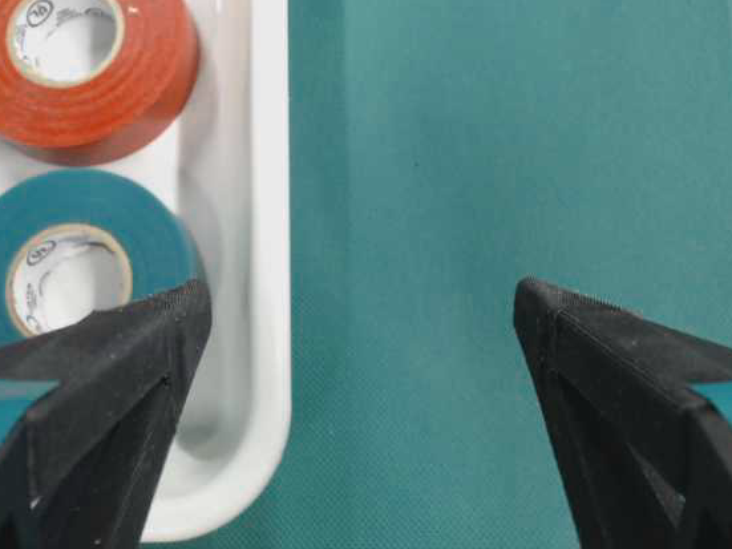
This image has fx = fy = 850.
I'd like the distance from the camera to the surface at [441, 535].
Answer:
Approx. 9.4 inches
Quick check: how far is the surface at [117, 281] from the surface at [571, 368]?
Answer:
Approx. 6.4 inches
Please compare the surface at [346, 146] and the surface at [571, 368] and say which is nearer to the camera.
Answer:
The surface at [571, 368]
Report the depth value at the surface at [231, 331].
Answer:
Approx. 9.9 inches
